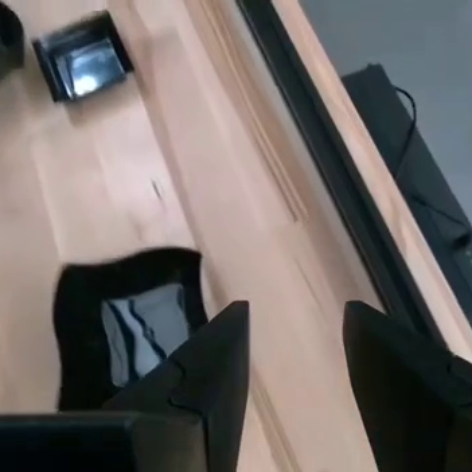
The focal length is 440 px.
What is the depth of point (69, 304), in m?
0.249
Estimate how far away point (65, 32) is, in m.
0.323
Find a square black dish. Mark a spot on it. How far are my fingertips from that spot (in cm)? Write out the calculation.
Where the fingertips would meet: pixel (304, 317), depth ≈ 10.9 cm
Square black dish: pixel (84, 59), depth ≈ 31.9 cm
Forward = object depth − fingertip depth = 31.9 − 10.9 = 21.0 cm
Right of the fingertips ≈ -14.2 cm
Down from the fingertips ≈ -15.3 cm
Total distance = √(forward² + right² + down²) = √(21.0² + (-14.2)² + (-15.3)²) = 29.6 cm
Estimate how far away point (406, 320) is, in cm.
26.1
